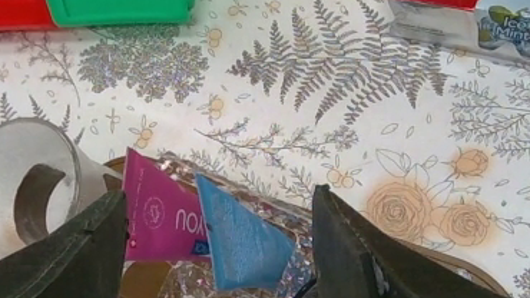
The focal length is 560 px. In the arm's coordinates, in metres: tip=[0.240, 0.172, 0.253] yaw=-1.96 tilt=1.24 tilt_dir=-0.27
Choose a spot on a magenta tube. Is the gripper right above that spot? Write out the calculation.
Magenta tube: pixel (159, 211)
Spot straight below the gripper: (346, 280)
Offset right in the picture ≈ -0.058 m
Offset up in the picture ≈ 0.018 m
Picture right, in the arm's axes = (cos(yaw), sin(yaw)) = (cos(-1.96), sin(-1.96)) = (-0.379, -0.925)
Picture up, in the arm's axes = (-sin(yaw), cos(yaw)) = (0.925, -0.379)
Move = offset right × picture right + offset up × picture up = -0.058 × (-0.379, -0.925) + 0.018 × (0.925, -0.379) = (0.039, 0.047) m
Target = tip + move = (0.240, 0.172) + (0.039, 0.047) = (0.279, 0.219) m
Length of the move = √(0.039² + 0.047²) = 0.061 m
Lined up (within 0.02 m)? 0.061 ≥ 0.02, so no
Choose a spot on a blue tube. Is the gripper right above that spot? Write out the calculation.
Blue tube: pixel (238, 239)
Spot straight below the gripper: (346, 280)
Offset right in the picture ≈ -0.022 m
Offset up in the picture ≈ 0.004 m
Picture right, in the arm's axes = (cos(yaw), sin(yaw)) = (cos(-1.96), sin(-1.96)) = (-0.379, -0.925)
Picture up, in the arm's axes = (-sin(yaw), cos(yaw)) = (0.925, -0.379)
Move = offset right × picture right + offset up × picture up = -0.022 × (-0.379, -0.925) + 0.004 × (0.925, -0.379) = (0.012, 0.019) m
Target = tip + move = (0.240, 0.172) + (0.012, 0.019) = (0.252, 0.191) m
Length of the move = √(0.012² + 0.019²) = 0.022 m
Lined up (within 0.02 m)? 0.022 ≥ 0.02, so no
